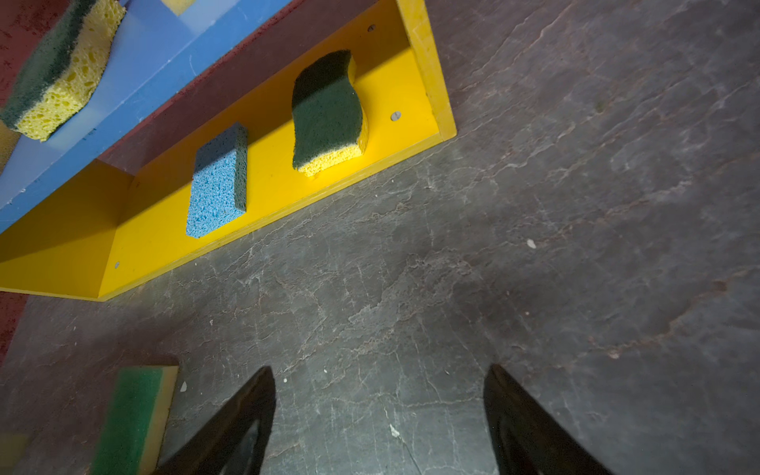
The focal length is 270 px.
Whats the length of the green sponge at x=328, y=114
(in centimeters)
Around 11.2 cm.
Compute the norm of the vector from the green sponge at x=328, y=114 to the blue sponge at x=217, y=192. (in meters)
Around 0.155 m.
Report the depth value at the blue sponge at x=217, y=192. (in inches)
Around 11.5 in.
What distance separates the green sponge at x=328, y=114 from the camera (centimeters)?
Around 23.4 cm.
